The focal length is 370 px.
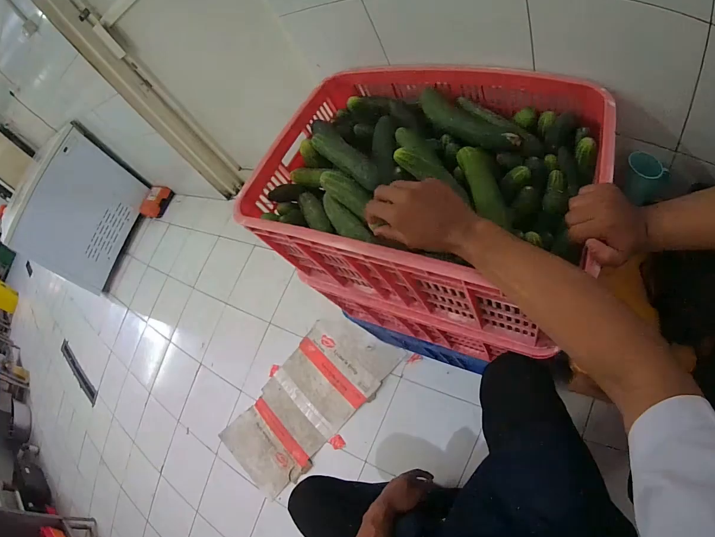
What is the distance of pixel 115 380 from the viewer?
175.4 cm

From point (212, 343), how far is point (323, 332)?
22.28 inches

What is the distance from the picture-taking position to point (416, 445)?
0.992m

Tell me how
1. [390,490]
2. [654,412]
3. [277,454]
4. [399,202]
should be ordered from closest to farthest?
[654,412]
[399,202]
[390,490]
[277,454]

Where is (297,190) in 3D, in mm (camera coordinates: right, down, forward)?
(-129, -167, 762)

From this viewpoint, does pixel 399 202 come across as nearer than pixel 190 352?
Yes

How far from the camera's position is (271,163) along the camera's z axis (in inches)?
27.29

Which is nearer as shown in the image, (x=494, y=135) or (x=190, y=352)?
(x=494, y=135)

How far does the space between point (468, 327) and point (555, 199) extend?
0.274 metres

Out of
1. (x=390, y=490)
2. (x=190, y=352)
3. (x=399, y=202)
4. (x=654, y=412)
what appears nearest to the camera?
(x=654, y=412)

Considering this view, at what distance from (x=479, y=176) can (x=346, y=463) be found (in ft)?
3.130

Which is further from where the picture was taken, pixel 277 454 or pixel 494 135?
pixel 277 454

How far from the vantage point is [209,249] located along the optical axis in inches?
70.58

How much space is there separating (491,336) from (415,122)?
0.414 meters

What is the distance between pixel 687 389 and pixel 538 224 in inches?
13.84

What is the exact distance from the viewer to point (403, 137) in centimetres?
63.2

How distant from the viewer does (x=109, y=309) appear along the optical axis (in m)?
2.113

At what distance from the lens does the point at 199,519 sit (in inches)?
45.36

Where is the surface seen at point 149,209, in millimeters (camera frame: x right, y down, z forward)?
(-1436, -430, 2201)

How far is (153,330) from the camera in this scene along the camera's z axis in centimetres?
176.3

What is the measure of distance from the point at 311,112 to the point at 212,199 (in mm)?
1470

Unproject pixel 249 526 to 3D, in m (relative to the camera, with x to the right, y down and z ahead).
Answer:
(-0.435, 0.936, 1.064)

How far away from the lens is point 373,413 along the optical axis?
109.4 centimetres
